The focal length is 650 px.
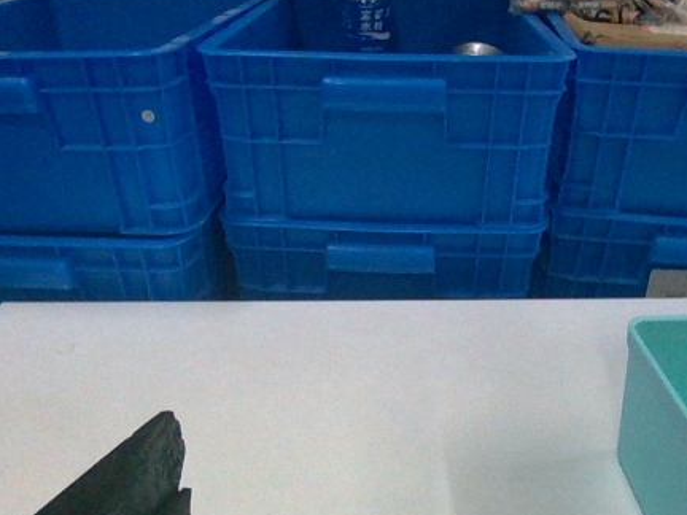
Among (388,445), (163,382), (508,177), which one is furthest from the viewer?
(508,177)

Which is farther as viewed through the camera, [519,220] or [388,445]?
[519,220]

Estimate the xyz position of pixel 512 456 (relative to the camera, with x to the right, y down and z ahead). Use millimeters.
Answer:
(112, 132, 414)

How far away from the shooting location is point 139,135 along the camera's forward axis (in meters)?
0.542

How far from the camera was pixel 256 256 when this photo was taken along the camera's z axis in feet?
2.086

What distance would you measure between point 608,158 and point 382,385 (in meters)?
0.313

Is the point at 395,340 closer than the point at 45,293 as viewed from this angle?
Yes

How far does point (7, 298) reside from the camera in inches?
24.88

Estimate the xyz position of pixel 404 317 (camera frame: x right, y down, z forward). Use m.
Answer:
(0.054, 0.053, 0.559)

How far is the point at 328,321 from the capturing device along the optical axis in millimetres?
559

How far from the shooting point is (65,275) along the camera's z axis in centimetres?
59.7

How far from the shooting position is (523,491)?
0.388m

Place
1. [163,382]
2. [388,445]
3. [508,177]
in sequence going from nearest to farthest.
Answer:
[388,445] → [163,382] → [508,177]

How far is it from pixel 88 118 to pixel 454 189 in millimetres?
313

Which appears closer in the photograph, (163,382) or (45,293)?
(163,382)

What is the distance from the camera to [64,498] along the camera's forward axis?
0.081 metres

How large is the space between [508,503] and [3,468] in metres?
0.325

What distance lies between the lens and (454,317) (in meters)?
0.557

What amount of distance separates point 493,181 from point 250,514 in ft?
1.152

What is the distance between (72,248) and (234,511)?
312 millimetres

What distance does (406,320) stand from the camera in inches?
21.91

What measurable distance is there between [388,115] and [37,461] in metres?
0.370

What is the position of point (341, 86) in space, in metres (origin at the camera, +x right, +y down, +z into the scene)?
(-0.001, -0.139, 0.532)
